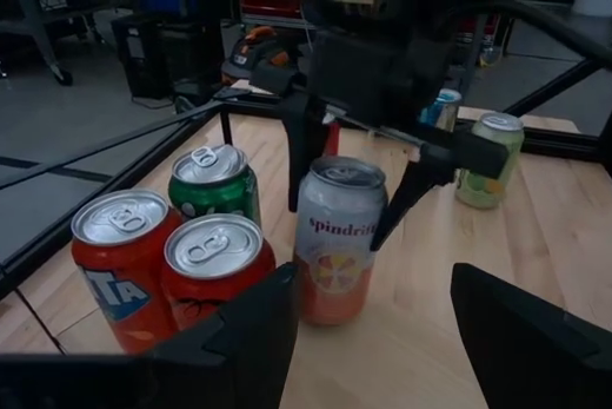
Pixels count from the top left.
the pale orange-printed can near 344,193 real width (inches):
2
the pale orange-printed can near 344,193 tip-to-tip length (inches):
5
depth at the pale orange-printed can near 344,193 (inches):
10
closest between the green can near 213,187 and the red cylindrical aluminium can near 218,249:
red cylindrical aluminium can
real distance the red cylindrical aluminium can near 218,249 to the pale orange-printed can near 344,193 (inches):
3
